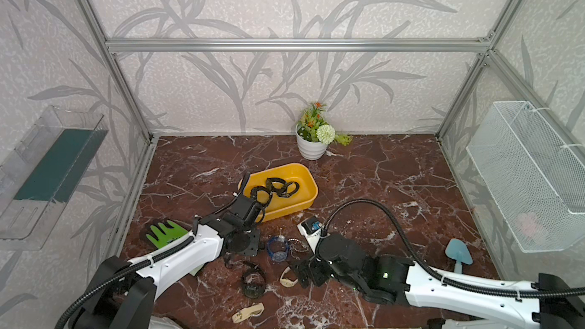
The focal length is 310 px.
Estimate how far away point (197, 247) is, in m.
0.55
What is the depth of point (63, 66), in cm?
81.1
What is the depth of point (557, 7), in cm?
75.6
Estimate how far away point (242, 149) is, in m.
1.19
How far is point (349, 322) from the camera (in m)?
0.80
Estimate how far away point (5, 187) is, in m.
0.64
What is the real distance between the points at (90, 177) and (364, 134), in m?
0.98
